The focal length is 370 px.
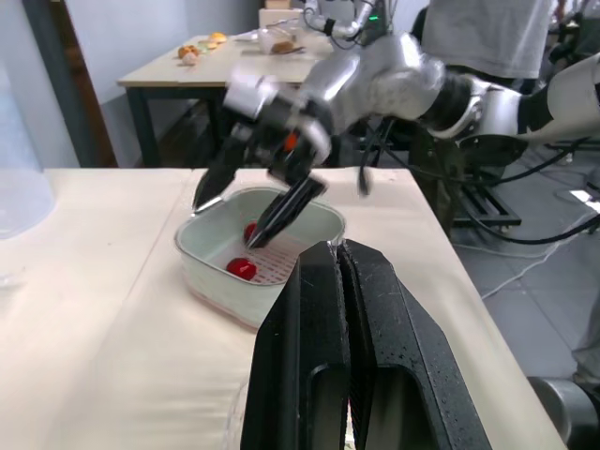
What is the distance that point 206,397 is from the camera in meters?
0.298

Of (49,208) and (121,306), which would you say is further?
(49,208)

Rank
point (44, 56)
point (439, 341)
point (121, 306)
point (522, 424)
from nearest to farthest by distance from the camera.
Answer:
point (439, 341) < point (522, 424) < point (121, 306) < point (44, 56)

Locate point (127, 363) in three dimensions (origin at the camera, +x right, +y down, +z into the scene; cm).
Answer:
(-15.7, 12.4, 33.0)

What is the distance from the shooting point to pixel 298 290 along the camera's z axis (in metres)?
0.069

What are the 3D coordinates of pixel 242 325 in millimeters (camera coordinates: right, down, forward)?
(-57, 97, 359)

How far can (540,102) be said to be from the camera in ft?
1.069

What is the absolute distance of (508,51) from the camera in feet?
3.230

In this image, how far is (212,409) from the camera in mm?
289

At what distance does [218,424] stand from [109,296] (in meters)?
0.207

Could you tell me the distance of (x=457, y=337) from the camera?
1.146 ft

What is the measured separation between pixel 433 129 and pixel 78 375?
1.292 ft

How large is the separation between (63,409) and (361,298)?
1.088 feet

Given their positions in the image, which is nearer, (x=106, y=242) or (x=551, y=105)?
(x=551, y=105)

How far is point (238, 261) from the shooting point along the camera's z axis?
395 millimetres

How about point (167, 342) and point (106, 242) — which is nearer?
point (167, 342)

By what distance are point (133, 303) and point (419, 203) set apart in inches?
16.31

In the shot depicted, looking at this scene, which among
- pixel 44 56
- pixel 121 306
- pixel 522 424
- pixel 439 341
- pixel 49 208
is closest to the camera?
pixel 439 341

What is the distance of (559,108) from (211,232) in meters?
0.351

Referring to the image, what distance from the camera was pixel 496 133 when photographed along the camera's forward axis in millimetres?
341

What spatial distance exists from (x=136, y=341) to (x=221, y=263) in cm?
11.5

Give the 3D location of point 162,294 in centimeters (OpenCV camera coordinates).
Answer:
(-15.1, 7.6, 40.2)

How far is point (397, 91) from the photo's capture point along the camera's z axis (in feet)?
1.062
